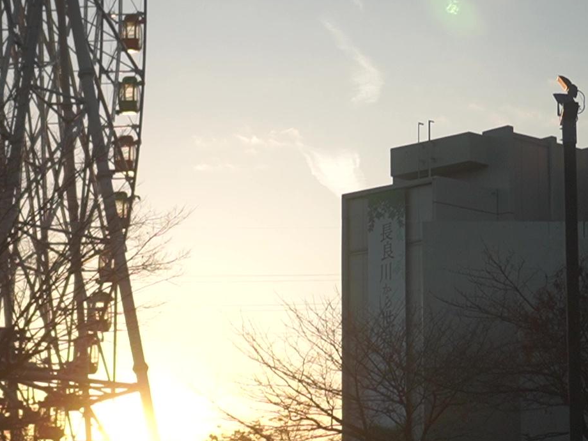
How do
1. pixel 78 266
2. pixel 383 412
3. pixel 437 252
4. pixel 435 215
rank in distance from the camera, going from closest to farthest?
pixel 78 266, pixel 383 412, pixel 437 252, pixel 435 215

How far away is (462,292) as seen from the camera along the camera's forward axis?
38.8 meters

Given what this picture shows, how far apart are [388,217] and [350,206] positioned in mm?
2150

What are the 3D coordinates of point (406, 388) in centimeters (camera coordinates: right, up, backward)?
(297, -447, -3341)

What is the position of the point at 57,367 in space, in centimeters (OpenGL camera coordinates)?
(-570, -355, -3028)

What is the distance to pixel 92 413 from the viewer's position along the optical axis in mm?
32020

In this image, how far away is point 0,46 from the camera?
28045mm

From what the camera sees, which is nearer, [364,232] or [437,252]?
[437,252]

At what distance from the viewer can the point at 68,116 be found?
1194 inches

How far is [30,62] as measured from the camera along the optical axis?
92.8 ft

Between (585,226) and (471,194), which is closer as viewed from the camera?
(585,226)

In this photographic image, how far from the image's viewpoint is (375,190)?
162 feet

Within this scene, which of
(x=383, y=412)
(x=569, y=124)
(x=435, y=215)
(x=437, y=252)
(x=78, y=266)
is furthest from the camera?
(x=435, y=215)

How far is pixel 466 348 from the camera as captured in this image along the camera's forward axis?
114ft

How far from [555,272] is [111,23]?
1518 cm

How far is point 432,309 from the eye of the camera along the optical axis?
129ft

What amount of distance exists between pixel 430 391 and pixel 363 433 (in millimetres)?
3619

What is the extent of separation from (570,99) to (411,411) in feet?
58.2

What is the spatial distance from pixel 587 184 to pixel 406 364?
26055 mm

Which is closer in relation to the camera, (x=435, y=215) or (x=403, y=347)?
(x=403, y=347)

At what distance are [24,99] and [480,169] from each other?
98.0ft

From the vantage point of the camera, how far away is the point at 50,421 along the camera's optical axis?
2748 cm

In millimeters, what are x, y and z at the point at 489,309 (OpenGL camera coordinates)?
(5677, -2575, -36676)
